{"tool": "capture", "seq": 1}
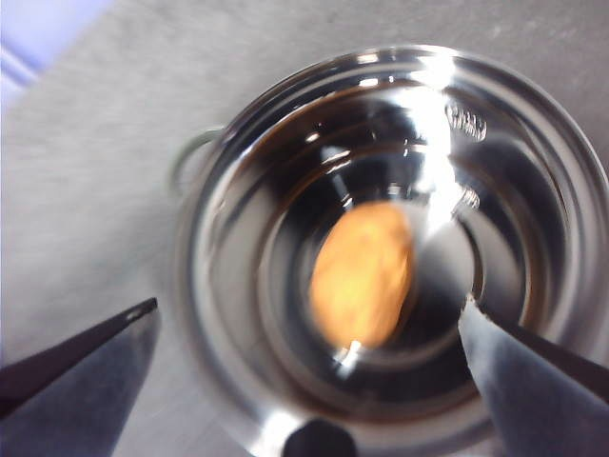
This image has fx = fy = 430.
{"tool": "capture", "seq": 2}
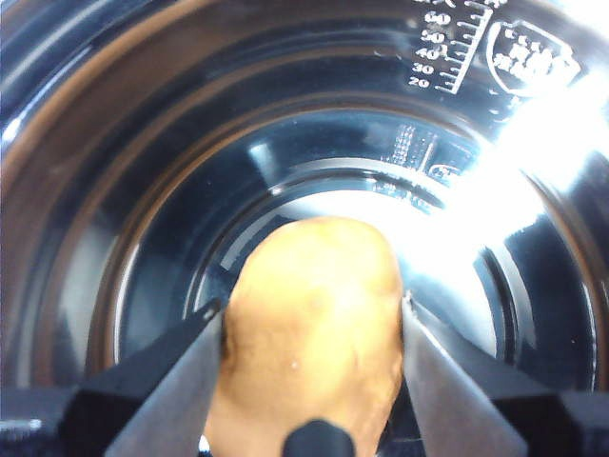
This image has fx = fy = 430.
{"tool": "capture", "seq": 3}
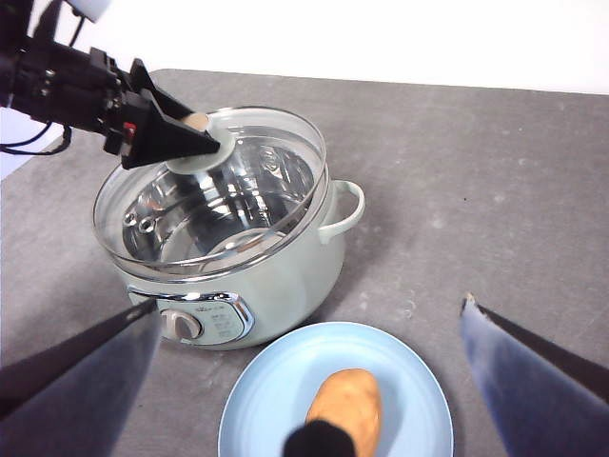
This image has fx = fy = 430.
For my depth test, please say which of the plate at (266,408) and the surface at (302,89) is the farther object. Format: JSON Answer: {"result": "surface at (302,89)"}
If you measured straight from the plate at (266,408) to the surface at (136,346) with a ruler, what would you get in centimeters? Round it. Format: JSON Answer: {"result_cm": 34}
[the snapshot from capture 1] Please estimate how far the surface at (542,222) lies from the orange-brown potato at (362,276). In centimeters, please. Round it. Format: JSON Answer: {"result_cm": 10}
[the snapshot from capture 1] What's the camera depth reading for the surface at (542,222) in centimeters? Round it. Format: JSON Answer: {"result_cm": 24}
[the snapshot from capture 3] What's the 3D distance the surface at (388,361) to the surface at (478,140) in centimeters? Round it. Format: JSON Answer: {"result_cm": 38}
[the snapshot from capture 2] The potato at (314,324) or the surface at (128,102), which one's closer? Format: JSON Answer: {"result": "potato at (314,324)"}
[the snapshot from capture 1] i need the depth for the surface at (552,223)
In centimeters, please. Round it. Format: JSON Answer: {"result_cm": 23}
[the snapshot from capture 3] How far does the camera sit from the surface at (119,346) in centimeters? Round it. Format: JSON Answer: {"result_cm": 10}
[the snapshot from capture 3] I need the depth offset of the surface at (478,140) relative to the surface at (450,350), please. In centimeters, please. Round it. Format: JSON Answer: {"result_cm": 22}
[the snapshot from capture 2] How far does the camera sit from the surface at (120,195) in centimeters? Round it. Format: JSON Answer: {"result_cm": 16}
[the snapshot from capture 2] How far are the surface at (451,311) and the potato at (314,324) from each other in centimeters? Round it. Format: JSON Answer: {"result_cm": 10}
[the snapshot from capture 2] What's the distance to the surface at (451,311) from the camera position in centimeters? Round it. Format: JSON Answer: {"result_cm": 20}
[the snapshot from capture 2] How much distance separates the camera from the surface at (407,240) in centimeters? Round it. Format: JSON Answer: {"result_cm": 21}
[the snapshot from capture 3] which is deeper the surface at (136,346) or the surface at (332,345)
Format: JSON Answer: {"result": "surface at (332,345)"}
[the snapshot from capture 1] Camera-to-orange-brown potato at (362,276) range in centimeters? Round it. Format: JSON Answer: {"result_cm": 25}
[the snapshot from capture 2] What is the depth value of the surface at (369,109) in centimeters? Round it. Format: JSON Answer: {"result_cm": 18}
